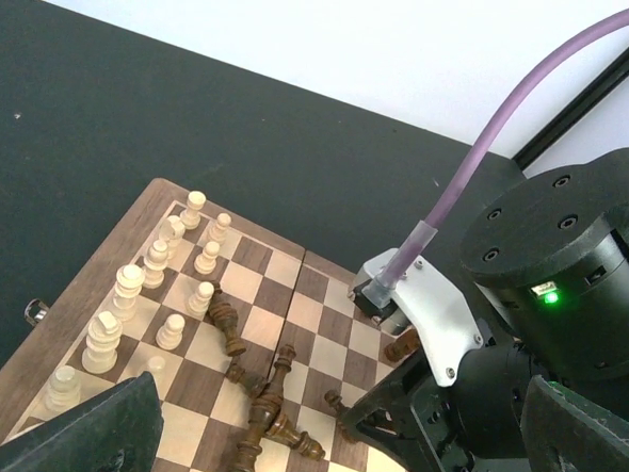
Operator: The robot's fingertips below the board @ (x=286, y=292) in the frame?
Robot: yes
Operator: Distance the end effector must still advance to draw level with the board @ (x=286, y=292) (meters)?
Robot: 0.231
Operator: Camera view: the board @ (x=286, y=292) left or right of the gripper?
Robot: left
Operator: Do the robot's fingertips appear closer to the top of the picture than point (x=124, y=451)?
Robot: yes
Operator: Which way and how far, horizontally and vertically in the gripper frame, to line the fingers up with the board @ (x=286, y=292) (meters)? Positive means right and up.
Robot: [-0.049, -0.105]
